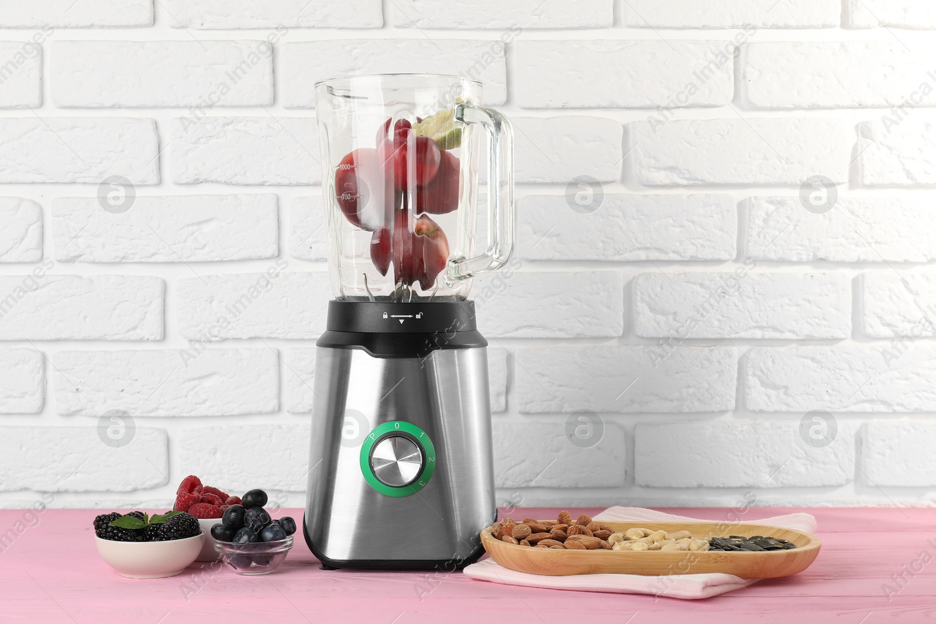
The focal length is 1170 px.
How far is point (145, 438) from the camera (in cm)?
121.5
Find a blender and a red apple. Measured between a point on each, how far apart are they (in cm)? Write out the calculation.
Blender: pixel (403, 321), depth: about 94.3 cm
Red apple: pixel (364, 189), depth: about 99.5 cm
Offset in the image plane: about 11.8 cm
Depth offset = 99.5 - 94.3 = 5.2 cm
Total distance = sqrt(offset in the image plane^2 + depth offset^2) = sqrt(11.8^2 + 5.2^2) = 12.9 cm
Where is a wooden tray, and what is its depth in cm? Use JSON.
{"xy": [664, 559], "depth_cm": 91.2}
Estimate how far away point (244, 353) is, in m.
1.210
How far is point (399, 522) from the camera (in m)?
0.930
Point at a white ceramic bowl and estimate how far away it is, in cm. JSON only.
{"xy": [150, 556], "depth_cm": 93.2}
